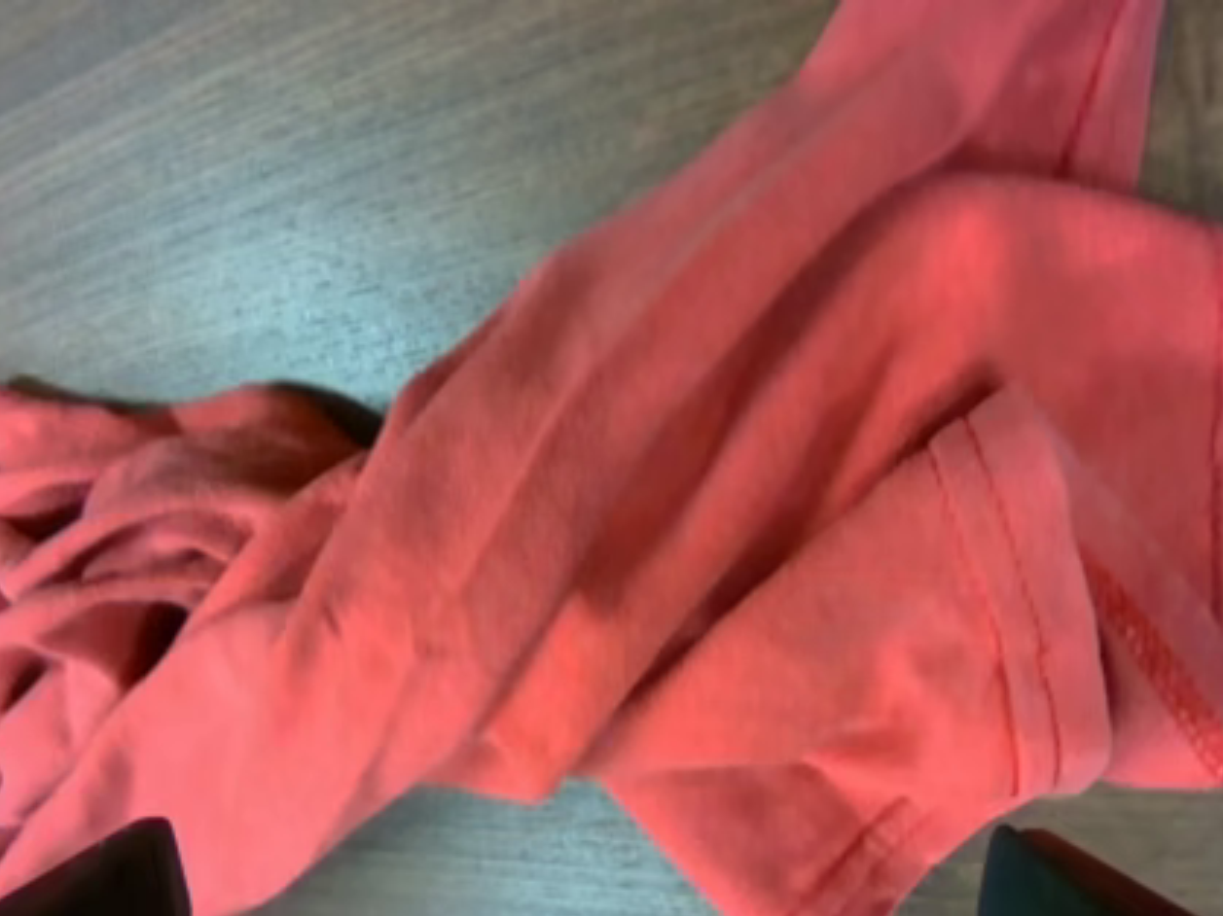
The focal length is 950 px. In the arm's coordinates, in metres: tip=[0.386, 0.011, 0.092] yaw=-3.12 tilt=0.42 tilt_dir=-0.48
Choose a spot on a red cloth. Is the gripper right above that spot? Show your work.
Red cloth: at (809, 544)
Spot straight below the gripper: (747, 661)
Offset right in the image: about 0.008 m
Offset up in the image: about 0.019 m
Image right, in the arm's axes = (cos(yaw), sin(yaw)) = (cos(-3.12), sin(-3.12)) = (-1.000, -0.022)
Image up, in the arm's axes = (-sin(yaw), cos(yaw)) = (0.022, -1.000)
Move = offset right * image right + offset up * image up = 0.008 * (-1.000, -0.022) + 0.019 * (0.022, -1.000) = (-0.008, -0.019) m
Goal = tip + move = (0.386, 0.011) + (-0.008, -0.019) = (0.378, -0.008) m
Length of the move = sqrt((-0.008)^2 + (-0.019)^2) = 0.021 m
Lined up (within 0.02 m)? 0.021 >= 0.02, so no
